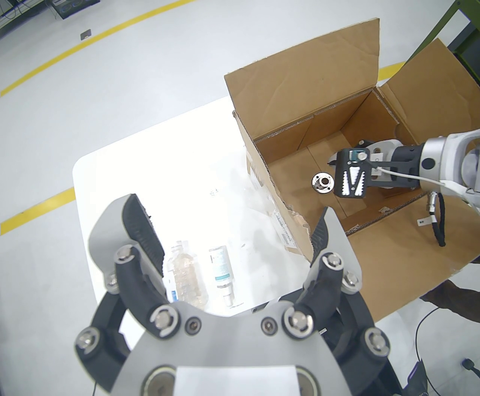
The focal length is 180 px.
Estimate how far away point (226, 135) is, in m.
0.537
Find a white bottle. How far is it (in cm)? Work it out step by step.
Pixel: (219, 255)
Edges: (217, 247), (230, 307)
Apparent size = √((230 - 217)² + (307 - 247)²) = 61 px
Real size ≈ 14.5 cm
Distance from the camera = focal length · real size / apparent size = 180 · 14.5 / 61 = 42.8 cm
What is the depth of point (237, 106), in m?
0.314
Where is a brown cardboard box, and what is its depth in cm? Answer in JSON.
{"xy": [309, 101], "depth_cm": 33.8}
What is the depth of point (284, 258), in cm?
45.9
